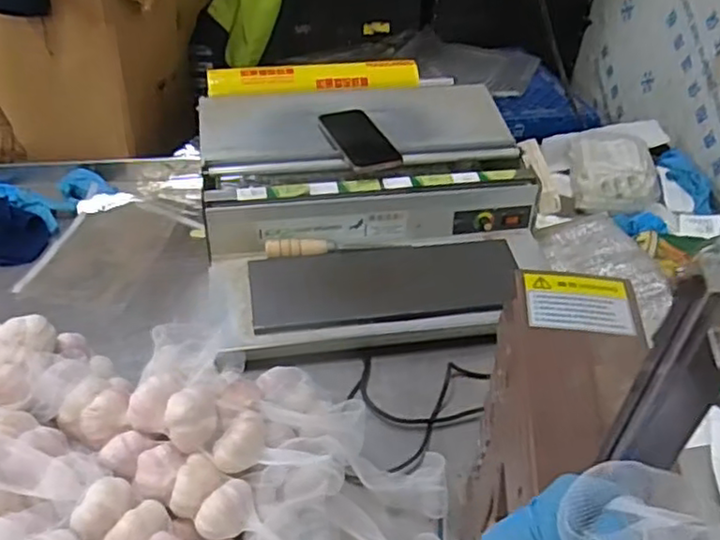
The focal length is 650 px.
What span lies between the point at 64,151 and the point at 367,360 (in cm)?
65.1

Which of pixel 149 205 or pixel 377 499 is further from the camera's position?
pixel 149 205

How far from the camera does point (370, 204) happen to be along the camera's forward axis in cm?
92.9

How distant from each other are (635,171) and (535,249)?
24.3 cm

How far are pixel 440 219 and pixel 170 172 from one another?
49.6cm

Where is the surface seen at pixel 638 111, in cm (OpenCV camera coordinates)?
(62.0, -35.3, 145.2)

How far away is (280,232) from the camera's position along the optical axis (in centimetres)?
91.1

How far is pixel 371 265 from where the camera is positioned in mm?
923

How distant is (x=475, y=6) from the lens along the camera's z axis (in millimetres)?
1555

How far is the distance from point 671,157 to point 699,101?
0.374 feet

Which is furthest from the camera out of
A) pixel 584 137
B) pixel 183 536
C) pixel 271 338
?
pixel 584 137

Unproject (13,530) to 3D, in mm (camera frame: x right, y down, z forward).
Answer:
(-287, 216, 542)

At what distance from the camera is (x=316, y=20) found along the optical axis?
146.3 cm

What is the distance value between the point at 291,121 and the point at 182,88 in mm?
413

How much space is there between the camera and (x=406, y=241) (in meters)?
0.952

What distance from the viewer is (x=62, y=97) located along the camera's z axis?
1052mm

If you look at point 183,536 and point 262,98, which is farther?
point 262,98

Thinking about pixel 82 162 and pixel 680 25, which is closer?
pixel 82 162

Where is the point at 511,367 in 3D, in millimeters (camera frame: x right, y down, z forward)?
(114, 73, 490)

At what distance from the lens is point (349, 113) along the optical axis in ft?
3.383

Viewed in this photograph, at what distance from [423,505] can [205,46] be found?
3.492 ft

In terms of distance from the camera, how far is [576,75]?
5.610 feet

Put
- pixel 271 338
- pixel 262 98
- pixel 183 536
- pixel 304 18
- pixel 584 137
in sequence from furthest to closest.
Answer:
pixel 304 18, pixel 584 137, pixel 262 98, pixel 271 338, pixel 183 536
